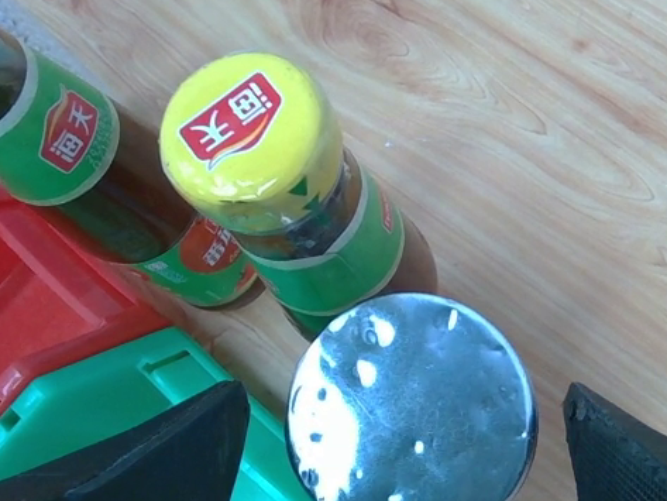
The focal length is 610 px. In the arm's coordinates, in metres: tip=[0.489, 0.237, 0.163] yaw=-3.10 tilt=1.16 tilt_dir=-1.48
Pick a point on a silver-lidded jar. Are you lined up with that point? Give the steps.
Silver-lidded jar: pixel (409, 397)
Spot straight below the gripper: (399, 396)
Gap right in the image ~ 0.005 m
Gap up in the image ~ -0.003 m
Image right, in the arm's axes = (cos(yaw), sin(yaw)) = (cos(-3.10), sin(-3.10)) = (-0.999, -0.042)
Image up, in the arm's axes = (-sin(yaw), cos(yaw)) = (0.042, -0.999)
Move = gap right * image right + gap up * image up = 0.005 * (-0.999, -0.042) + (-0.003) * (0.042, -0.999) = (-0.005, 0.003) m
New position = tip + move = (0.489, 0.237) + (-0.005, 0.003) = (0.484, 0.240) m
Length of the move = sqrt((-0.005)**2 + 0.003**2) = 0.006 m
Lined up (within 0.02 m)? 0.006 < 0.02, so yes
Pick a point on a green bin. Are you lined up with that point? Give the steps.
Green bin: pixel (98, 397)
Spot straight below the gripper: (399, 396)
Gap right in the image ~ -0.134 m
Gap up in the image ~ 0.014 m
Image right, in the arm's axes = (cos(yaw), sin(yaw)) = (cos(-3.10), sin(-3.10)) = (-0.999, -0.042)
Image up, in the arm's axes = (-sin(yaw), cos(yaw)) = (0.042, -0.999)
Move = gap right * image right + gap up * image up = -0.134 * (-0.999, -0.042) + 0.014 * (0.042, -0.999) = (0.134, -0.008) m
New position = tip + move = (0.489, 0.237) + (0.134, -0.008) = (0.623, 0.229) m
Length of the move = sqrt(0.134**2 + (-0.008)**2) = 0.134 m
Lined up (within 0.02 m)? 0.134 >= 0.02, so no
